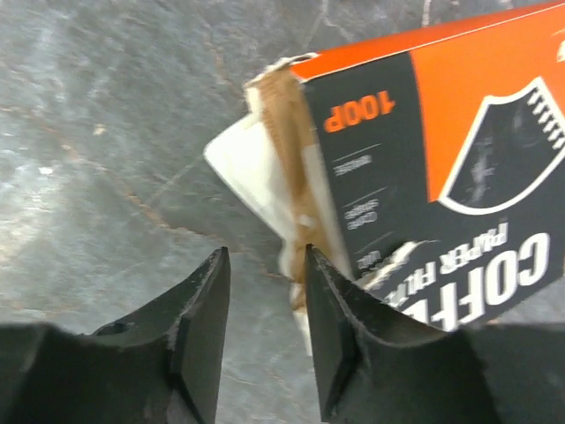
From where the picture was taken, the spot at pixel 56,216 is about 140 millimeters away.
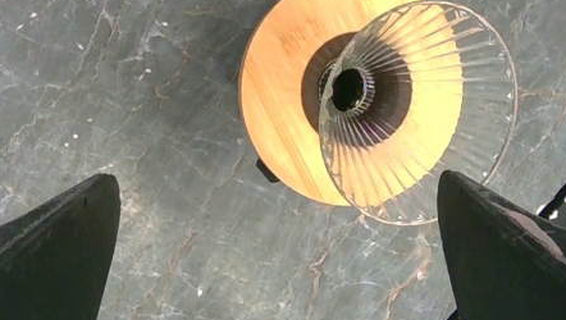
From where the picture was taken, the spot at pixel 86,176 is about 351 millimeters away.
